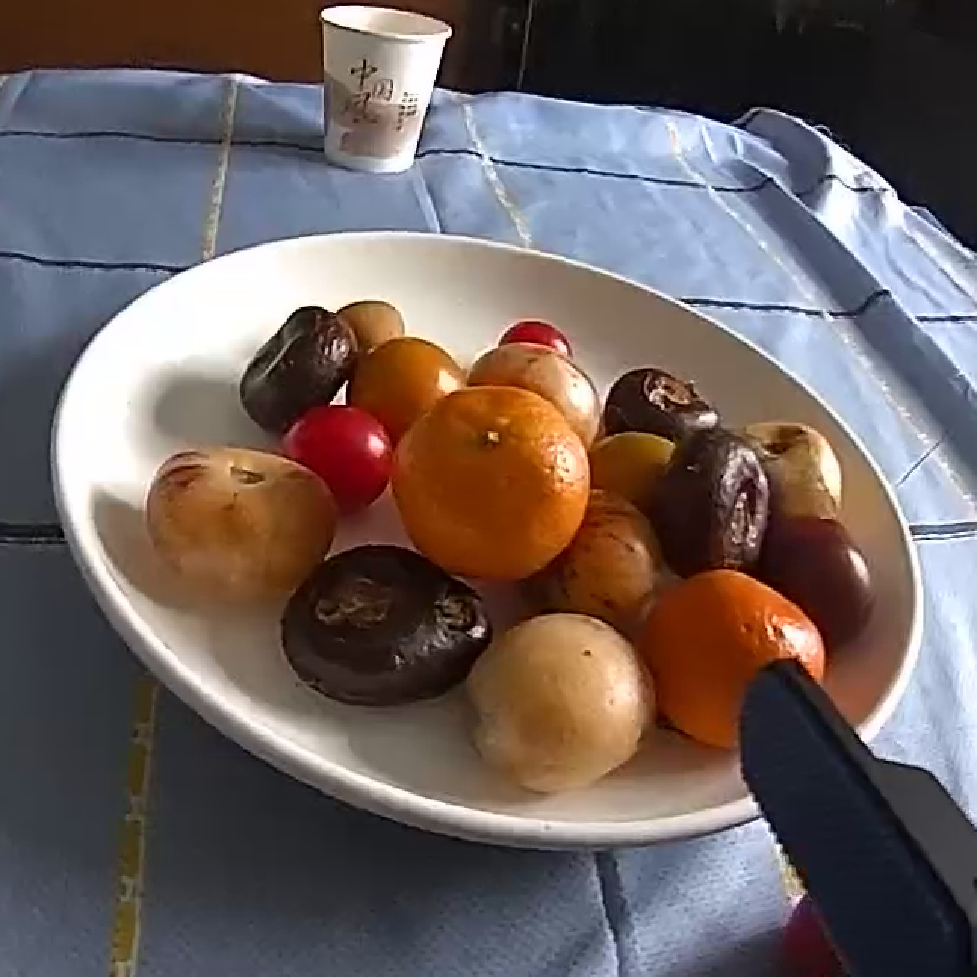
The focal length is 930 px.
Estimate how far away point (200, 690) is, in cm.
17.7
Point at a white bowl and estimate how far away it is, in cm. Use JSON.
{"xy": [148, 389], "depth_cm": 28.2}
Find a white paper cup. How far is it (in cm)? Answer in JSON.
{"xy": [375, 55], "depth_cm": 47.2}
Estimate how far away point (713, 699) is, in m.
0.19
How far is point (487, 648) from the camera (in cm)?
20.7
